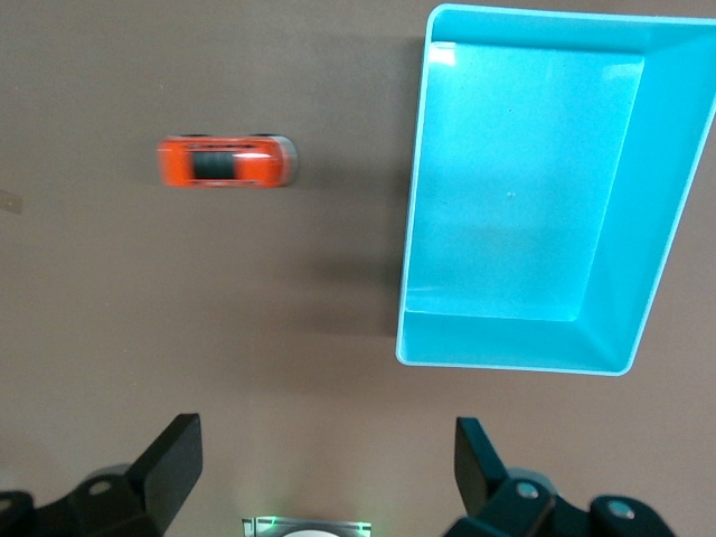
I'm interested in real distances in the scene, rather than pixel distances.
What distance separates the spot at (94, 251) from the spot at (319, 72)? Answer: 13.1 in
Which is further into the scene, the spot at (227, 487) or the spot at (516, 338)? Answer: The spot at (227, 487)
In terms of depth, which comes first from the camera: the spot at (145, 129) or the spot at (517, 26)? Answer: The spot at (517, 26)
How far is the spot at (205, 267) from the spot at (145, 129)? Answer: 6.4 in
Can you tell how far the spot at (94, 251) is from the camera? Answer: 19.9 in
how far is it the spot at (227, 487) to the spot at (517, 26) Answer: 26.6 in
